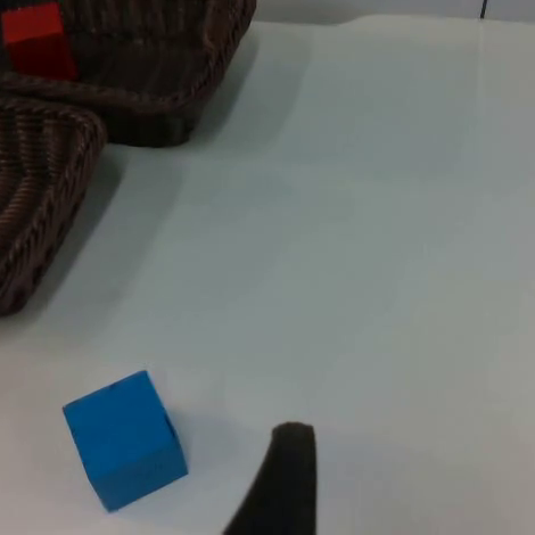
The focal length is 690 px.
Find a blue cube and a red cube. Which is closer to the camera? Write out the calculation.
Blue cube: pixel (126, 441), depth ~ 37.1 cm
Red cube: pixel (35, 40), depth ~ 58.3 cm
Comparison: 37.1 < 58.3
Closer: blue cube
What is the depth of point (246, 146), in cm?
59.4
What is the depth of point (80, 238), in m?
0.530
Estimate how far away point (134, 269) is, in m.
0.508
